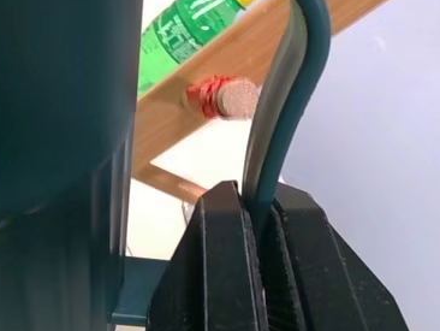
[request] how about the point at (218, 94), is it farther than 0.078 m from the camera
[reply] yes
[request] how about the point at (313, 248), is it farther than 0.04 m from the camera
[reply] yes
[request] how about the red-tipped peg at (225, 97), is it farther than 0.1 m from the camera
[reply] yes
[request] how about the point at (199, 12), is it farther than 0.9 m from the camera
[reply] no
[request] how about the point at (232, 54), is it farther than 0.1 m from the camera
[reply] yes
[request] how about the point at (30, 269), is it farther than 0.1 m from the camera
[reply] no
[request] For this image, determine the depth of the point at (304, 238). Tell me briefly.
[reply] About 0.07 m from the camera.
